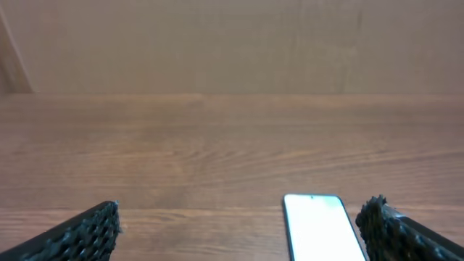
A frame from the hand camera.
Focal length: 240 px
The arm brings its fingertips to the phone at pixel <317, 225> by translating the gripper 100mm to the right, 148mm down and 128mm forward.
